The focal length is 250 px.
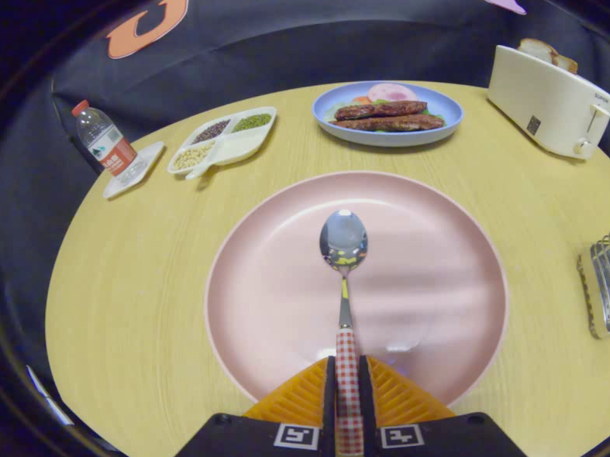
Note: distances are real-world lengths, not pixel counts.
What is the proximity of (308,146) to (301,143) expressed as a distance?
0.014 meters

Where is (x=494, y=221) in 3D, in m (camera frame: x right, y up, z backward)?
(0.165, 0.012, -0.173)

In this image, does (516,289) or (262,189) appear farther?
(262,189)

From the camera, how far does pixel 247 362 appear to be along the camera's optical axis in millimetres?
132

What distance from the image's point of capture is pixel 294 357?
0.134m

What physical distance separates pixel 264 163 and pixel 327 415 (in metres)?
0.281

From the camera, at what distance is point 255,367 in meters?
0.130

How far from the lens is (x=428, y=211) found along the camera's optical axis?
17.6 centimetres

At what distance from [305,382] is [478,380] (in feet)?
0.313

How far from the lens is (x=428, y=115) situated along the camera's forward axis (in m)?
0.242

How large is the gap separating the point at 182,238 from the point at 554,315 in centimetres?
34.6

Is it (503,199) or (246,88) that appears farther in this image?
(246,88)

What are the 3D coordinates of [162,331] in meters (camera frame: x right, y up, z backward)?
(-0.128, -0.093, -0.169)

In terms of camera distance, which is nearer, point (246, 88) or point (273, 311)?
point (273, 311)

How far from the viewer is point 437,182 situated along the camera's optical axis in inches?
8.47

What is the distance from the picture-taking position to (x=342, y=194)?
0.203 meters

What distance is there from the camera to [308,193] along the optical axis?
7.99 inches

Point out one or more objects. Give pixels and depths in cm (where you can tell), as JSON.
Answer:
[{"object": "wooden table", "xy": [124, 302]}, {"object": "spoon", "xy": [342, 242], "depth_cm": 17.6}]
